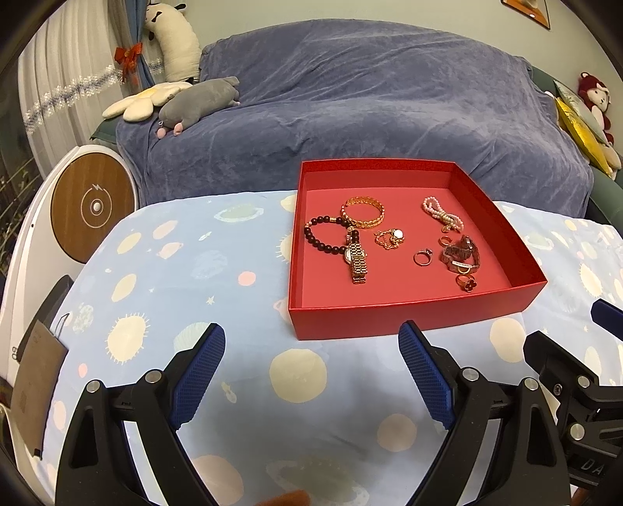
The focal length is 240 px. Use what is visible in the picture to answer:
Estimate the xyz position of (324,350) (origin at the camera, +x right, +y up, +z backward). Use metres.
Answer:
(0.009, -0.072, -0.188)

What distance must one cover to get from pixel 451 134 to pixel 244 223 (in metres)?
0.72

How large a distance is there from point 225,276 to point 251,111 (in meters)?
0.85

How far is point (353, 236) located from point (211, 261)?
0.556 feet

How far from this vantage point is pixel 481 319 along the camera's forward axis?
18.2 cm

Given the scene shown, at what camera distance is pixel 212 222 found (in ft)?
1.07

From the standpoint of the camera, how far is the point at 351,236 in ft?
0.89

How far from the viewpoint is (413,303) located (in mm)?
154

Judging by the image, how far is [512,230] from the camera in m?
0.20

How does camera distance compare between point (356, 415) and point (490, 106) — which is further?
point (490, 106)

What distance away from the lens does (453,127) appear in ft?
2.04

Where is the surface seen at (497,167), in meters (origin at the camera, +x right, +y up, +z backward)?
(0.647, 0.331, -0.618)

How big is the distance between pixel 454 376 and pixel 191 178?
1.00 metres

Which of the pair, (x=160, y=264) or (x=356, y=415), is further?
(x=160, y=264)

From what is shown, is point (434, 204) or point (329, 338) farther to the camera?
point (434, 204)

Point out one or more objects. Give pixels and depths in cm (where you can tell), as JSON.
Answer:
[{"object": "pink pearl strand", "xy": [441, 210]}, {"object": "dark beaded bracelet", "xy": [325, 235]}, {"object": "gold watch", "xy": [356, 258], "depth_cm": 23.6}, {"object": "round pendant", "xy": [389, 238], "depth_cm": 26.6}, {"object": "gold chain bangle", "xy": [362, 211]}, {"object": "plain ring", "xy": [422, 257]}]

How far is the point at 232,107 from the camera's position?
940 millimetres

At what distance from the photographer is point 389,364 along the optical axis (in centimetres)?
17.3
